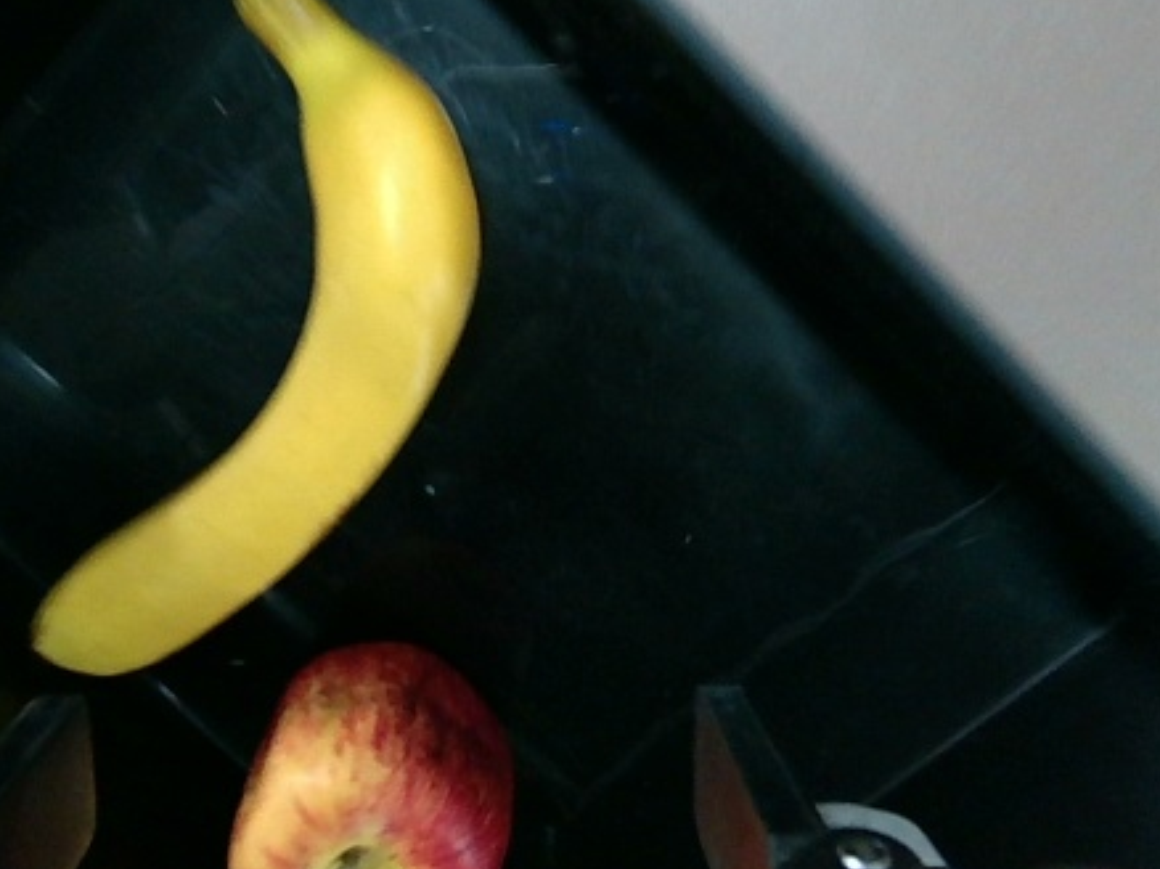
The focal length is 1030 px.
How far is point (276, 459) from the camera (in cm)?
24.3
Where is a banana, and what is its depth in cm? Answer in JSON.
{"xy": [324, 345], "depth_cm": 23.8}
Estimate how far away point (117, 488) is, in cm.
29.4
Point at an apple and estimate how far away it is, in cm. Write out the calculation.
Position in the image: (372, 806)
Edges: (242, 796), (515, 796)
Size in pixels = 515 − 242 = 273 px
Physical size ≈ 6.7 cm
Depth = focal length × physical size ÷ size in pixels = 1030 × 6.7 ÷ 273 = 25.3 cm
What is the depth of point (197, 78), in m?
0.26
